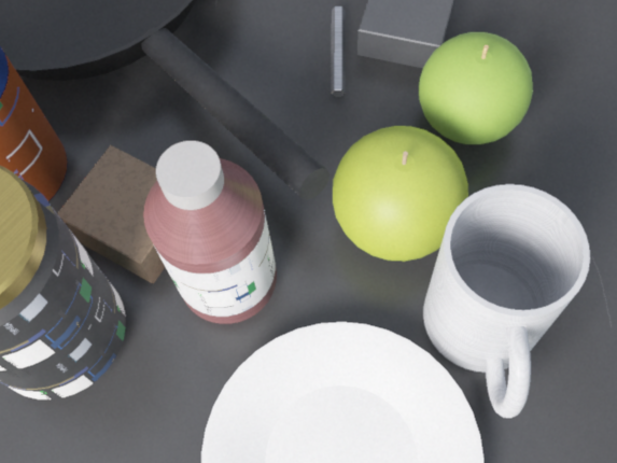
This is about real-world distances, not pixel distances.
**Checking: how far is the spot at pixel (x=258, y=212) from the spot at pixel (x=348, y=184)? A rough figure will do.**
7 centimetres

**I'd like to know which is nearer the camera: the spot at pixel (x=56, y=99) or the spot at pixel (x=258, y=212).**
the spot at pixel (x=258, y=212)

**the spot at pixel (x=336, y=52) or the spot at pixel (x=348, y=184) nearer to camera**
the spot at pixel (x=348, y=184)

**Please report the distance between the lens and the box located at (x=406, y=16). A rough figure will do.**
53 centimetres

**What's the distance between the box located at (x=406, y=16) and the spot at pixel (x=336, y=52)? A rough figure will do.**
5 centimetres

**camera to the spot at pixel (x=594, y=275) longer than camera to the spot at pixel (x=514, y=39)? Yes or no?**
no

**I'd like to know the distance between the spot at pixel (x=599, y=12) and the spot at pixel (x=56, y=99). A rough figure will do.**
39 centimetres

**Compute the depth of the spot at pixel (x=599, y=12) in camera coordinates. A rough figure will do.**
56 centimetres

